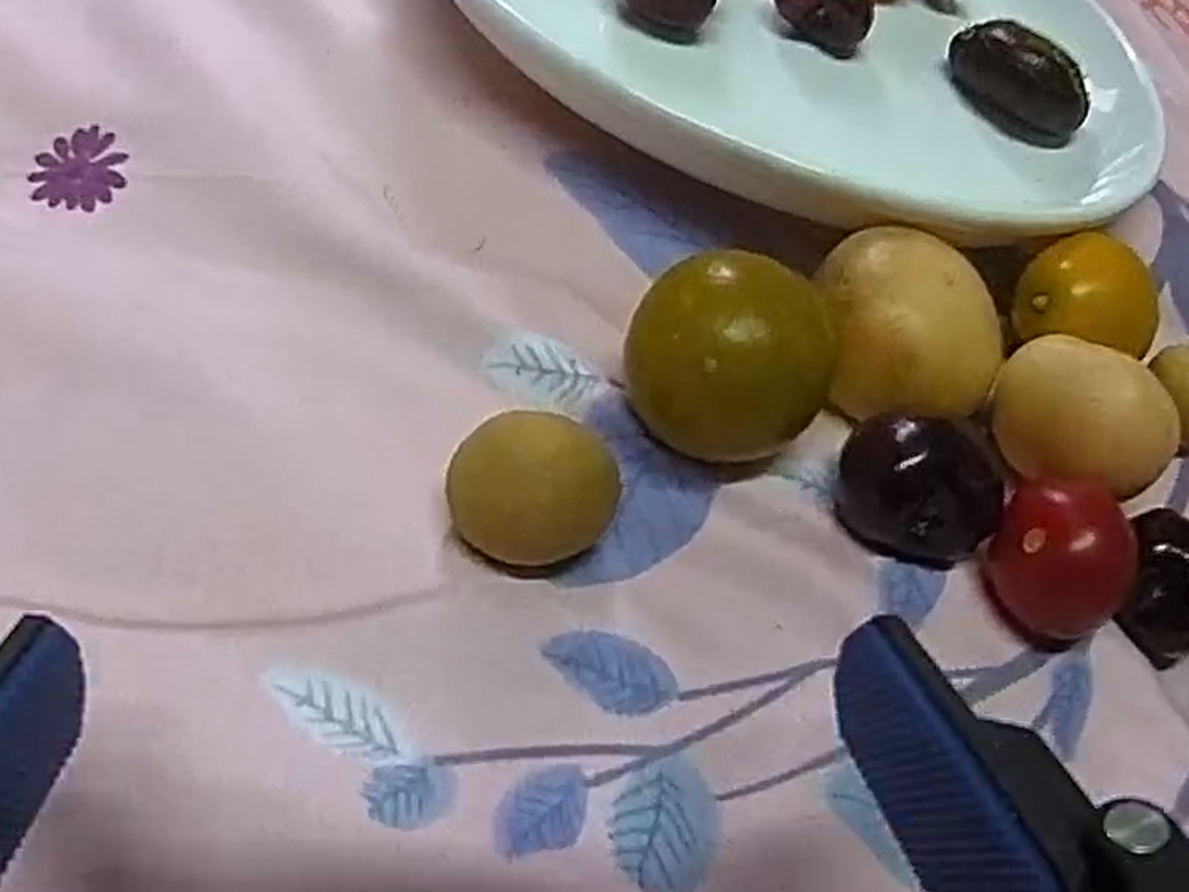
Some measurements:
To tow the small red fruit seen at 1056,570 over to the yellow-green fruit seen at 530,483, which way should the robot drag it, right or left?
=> left
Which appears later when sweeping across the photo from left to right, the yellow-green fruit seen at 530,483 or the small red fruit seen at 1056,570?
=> the small red fruit
